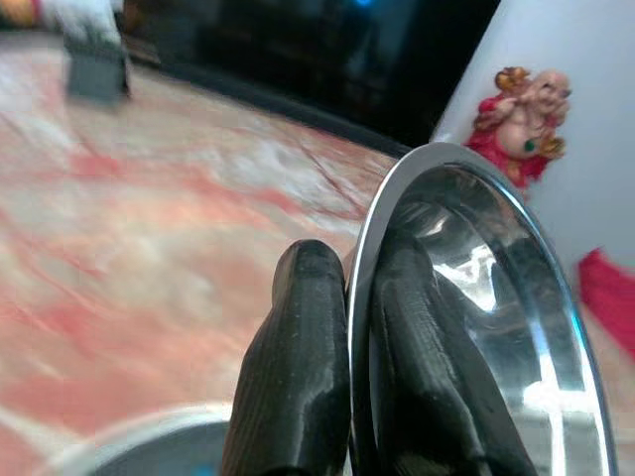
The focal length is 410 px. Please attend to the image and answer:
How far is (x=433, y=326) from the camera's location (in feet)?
0.209

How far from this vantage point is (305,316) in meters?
0.064

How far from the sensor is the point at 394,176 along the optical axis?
0.335 ft

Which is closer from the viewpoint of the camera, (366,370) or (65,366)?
(366,370)

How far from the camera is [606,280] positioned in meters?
0.871

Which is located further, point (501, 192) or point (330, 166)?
point (330, 166)

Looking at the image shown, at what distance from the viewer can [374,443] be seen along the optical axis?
6.7 cm

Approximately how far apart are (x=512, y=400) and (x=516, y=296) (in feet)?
0.147

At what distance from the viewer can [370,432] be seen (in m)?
0.067

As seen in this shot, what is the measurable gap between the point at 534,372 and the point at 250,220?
0.310 meters

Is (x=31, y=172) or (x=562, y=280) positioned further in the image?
(x=31, y=172)

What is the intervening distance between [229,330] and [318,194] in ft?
0.950

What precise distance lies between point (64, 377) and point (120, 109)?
0.461 m

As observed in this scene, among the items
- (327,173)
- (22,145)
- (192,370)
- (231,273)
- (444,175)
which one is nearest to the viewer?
(444,175)

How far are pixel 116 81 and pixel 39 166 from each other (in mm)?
219

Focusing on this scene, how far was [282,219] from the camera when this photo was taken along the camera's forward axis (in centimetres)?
44.9

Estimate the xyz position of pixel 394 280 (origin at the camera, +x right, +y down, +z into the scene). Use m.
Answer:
(0.014, 0.008, 0.074)

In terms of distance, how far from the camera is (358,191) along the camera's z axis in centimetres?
60.0

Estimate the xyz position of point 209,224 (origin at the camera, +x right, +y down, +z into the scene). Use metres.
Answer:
(-0.108, -0.011, 0.391)

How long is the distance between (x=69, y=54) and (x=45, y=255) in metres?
0.372

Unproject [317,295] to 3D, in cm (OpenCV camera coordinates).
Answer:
(0.0, 1.0, 6.9)

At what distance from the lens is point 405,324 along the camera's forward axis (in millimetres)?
64

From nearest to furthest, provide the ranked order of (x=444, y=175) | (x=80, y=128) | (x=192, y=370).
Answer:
1. (x=444, y=175)
2. (x=192, y=370)
3. (x=80, y=128)
